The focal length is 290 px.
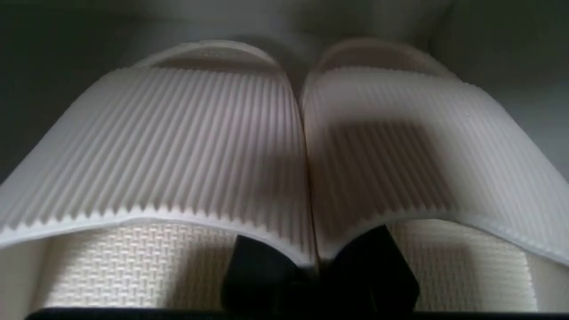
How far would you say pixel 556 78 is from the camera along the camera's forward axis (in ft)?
0.380

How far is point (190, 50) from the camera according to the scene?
150 millimetres
